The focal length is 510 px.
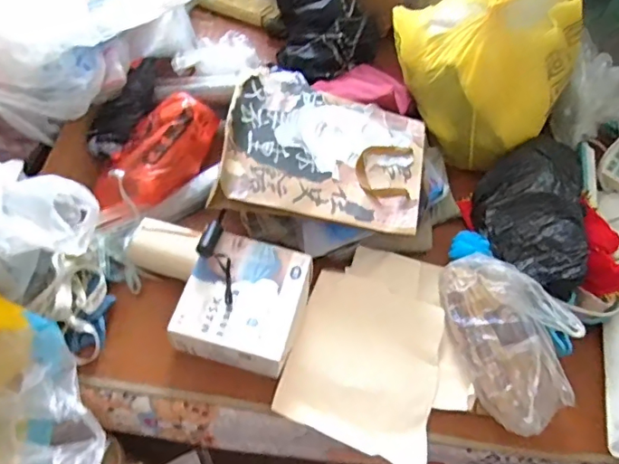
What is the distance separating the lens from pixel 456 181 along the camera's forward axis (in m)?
1.206

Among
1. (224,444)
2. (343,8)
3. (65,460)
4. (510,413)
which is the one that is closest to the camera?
(65,460)

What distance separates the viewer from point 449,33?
3.577 ft

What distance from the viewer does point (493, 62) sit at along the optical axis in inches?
40.18

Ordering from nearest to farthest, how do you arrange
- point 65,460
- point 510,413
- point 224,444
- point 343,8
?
1. point 65,460
2. point 510,413
3. point 224,444
4. point 343,8

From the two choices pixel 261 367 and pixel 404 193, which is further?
pixel 404 193

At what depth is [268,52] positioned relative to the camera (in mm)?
1460

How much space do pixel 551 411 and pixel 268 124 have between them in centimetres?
73.7

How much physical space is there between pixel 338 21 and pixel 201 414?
3.281ft

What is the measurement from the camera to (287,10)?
4.601ft

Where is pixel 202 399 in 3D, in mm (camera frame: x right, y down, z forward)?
(-188, 294, 887)

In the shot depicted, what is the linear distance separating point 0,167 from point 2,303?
7.94 inches

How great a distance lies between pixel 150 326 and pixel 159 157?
33.3 centimetres

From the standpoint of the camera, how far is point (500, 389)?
34.47 inches

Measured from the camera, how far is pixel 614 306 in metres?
0.960

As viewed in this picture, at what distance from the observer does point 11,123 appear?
0.961 m

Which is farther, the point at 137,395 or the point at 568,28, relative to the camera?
the point at 568,28

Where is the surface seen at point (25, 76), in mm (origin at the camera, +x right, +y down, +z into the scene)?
(-547, -300, 988)

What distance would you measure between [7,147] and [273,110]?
0.520 meters

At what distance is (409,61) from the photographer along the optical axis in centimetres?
119.4

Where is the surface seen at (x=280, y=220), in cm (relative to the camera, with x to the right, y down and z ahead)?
(-5.7, -2.3, 99.4)

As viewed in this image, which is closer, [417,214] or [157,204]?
[417,214]

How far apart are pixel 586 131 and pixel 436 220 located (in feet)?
1.579
